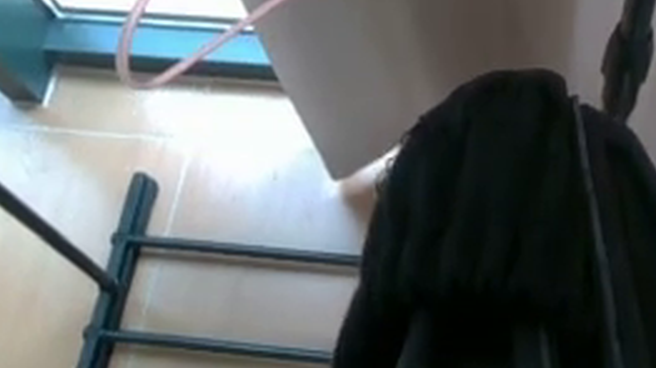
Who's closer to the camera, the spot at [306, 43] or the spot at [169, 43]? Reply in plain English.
The nearer to the camera, of the spot at [306, 43] and the spot at [169, 43], is the spot at [306, 43].
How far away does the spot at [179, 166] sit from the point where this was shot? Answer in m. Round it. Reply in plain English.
Looking through the camera, the spot at [179, 166] is about 1.5 meters away.
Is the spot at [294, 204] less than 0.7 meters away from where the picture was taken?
Nope.
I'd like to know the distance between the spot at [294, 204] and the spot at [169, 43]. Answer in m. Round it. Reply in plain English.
As the crow flies, the spot at [294, 204] to the spot at [169, 43] is 0.4 meters.
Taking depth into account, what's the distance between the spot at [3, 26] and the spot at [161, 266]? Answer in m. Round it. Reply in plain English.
From the spot at [3, 26] to the spot at [161, 266] it is 0.5 meters.
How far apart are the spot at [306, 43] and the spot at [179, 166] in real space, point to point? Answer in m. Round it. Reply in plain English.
Measured point to point, the spot at [306, 43] and the spot at [179, 166] are 0.5 meters apart.
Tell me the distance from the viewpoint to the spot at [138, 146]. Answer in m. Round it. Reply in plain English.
The estimated depth of the spot at [138, 146] from the camera is 1.5 meters.
